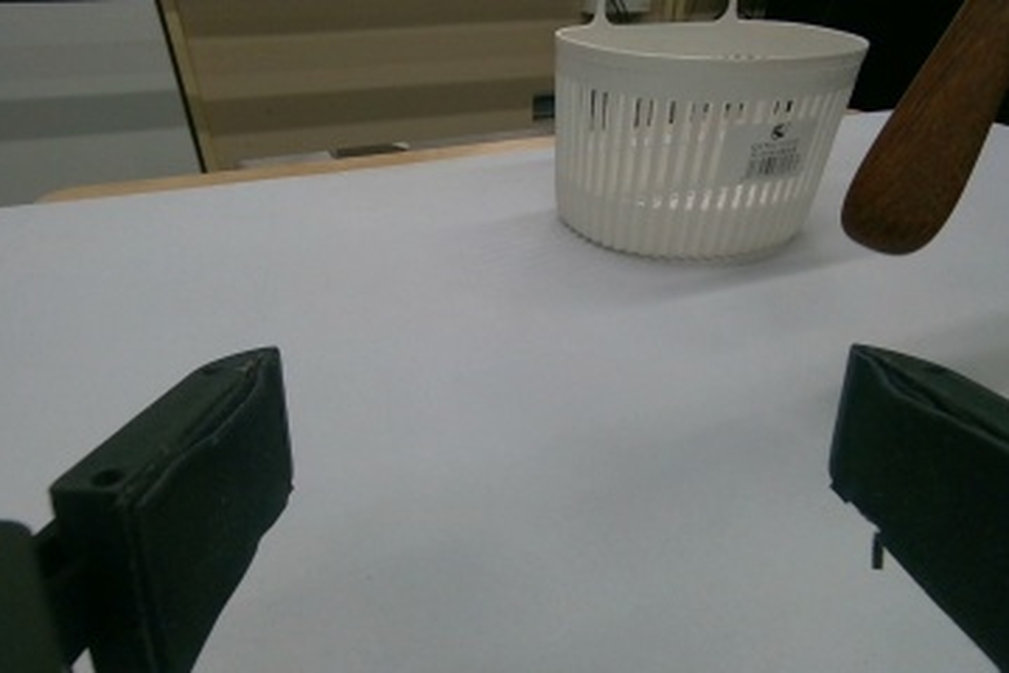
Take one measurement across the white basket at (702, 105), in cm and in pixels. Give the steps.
True size ~ 13.5 cm
Edges: (559, 128), (833, 128)
Size in the image = 833 - 559 = 274 px
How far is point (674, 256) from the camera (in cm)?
31.9
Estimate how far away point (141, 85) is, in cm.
119.9
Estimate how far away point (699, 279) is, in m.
0.307
